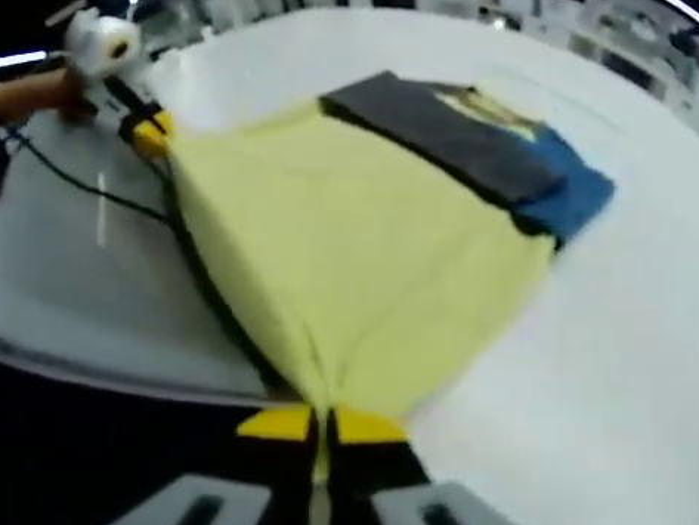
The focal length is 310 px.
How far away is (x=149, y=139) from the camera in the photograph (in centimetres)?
24.8

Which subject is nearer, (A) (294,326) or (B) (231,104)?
(A) (294,326)

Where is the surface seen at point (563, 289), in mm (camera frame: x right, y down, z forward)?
(150, 18, 178)

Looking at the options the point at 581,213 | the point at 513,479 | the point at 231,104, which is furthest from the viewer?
the point at 231,104

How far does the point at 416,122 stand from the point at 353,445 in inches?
12.51

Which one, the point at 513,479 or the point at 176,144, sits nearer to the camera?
the point at 513,479

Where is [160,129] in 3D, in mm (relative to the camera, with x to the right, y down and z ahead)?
(-193, -141, 258)

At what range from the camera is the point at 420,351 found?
14.2 centimetres

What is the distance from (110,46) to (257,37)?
97.0cm

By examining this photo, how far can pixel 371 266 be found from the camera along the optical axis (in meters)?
0.18

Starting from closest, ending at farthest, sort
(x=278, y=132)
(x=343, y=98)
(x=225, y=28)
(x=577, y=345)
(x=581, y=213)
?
(x=577, y=345)
(x=581, y=213)
(x=278, y=132)
(x=343, y=98)
(x=225, y=28)

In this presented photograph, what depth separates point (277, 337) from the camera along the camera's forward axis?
13.5cm

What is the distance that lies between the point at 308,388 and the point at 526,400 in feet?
0.39

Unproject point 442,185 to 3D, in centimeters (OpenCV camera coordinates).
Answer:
(7.5, -6.0, 23.4)

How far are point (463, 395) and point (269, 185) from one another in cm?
19.8

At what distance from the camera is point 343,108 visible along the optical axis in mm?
343

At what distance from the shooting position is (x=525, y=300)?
0.17 meters

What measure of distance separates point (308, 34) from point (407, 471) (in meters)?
1.07

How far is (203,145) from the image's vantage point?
0.27m

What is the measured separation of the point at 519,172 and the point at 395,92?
0.20 m

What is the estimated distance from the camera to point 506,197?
22.6cm

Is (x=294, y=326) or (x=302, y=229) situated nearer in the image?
(x=294, y=326)

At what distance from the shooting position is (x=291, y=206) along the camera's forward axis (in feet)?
0.71
